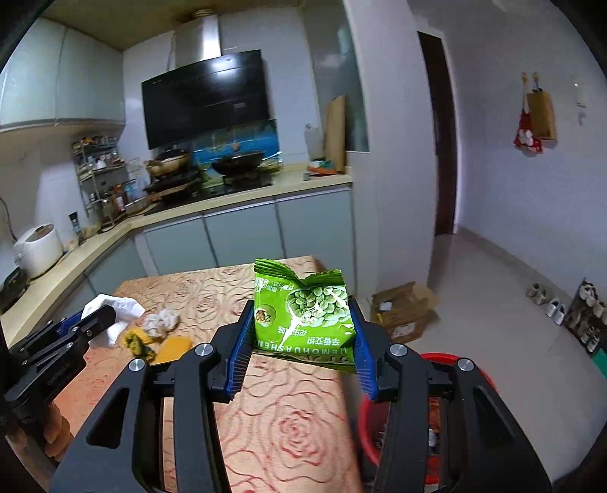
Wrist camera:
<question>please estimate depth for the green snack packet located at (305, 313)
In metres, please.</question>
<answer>0.102 metres</answer>
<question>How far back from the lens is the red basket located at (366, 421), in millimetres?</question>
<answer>228 millimetres</answer>
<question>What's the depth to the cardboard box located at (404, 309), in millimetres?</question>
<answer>993 millimetres</answer>
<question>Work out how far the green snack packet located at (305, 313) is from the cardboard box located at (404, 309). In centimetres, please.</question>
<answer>104.3 centimetres</answer>
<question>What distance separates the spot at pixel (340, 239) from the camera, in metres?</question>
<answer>1.238 metres</answer>
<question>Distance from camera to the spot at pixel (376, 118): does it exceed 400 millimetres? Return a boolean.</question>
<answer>True</answer>
